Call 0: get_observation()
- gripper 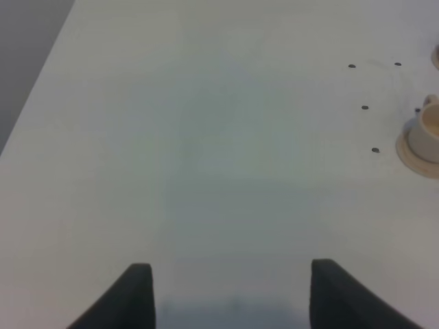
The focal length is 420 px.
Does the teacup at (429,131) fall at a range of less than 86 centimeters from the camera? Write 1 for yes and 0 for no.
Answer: 1
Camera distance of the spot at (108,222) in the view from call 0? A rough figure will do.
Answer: 37 centimeters
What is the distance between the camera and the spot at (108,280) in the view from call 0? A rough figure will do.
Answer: 34 centimeters
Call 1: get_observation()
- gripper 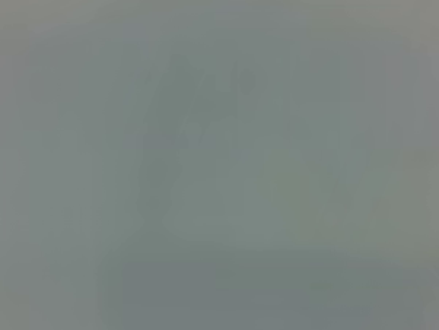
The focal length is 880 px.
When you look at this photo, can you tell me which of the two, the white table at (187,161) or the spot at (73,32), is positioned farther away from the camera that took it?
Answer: the spot at (73,32)
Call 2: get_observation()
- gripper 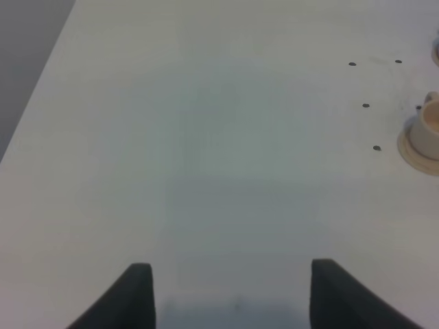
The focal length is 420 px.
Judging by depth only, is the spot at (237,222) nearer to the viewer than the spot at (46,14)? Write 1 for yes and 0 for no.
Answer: 1
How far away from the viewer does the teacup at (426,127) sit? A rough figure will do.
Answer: 39 centimeters
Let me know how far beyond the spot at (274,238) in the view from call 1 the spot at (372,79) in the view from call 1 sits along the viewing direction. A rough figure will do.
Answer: 6 centimeters
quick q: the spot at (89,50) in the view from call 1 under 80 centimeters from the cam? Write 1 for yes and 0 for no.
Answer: 1
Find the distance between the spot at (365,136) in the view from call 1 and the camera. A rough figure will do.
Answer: 43 centimeters
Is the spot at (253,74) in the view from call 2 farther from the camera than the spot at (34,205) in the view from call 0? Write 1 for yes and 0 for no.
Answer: 1
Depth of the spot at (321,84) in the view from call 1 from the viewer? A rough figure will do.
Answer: 45 centimeters
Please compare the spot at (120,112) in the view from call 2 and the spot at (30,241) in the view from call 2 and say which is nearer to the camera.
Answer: the spot at (30,241) in the view from call 2
